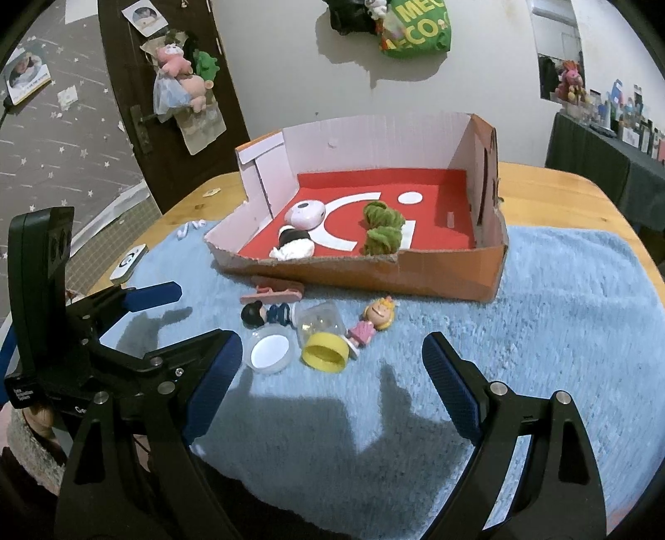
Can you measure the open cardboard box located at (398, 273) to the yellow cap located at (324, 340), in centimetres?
6.7 centimetres.
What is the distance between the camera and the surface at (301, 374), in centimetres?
16.8 centimetres.
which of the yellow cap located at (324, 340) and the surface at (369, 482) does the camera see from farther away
The yellow cap located at (324, 340).
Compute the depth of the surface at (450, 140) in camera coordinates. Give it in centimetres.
27.3 centimetres.
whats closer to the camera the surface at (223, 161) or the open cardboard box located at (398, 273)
The open cardboard box located at (398, 273).
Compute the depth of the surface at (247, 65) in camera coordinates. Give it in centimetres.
115.6 centimetres.
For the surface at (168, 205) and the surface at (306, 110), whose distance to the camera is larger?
The surface at (306, 110).
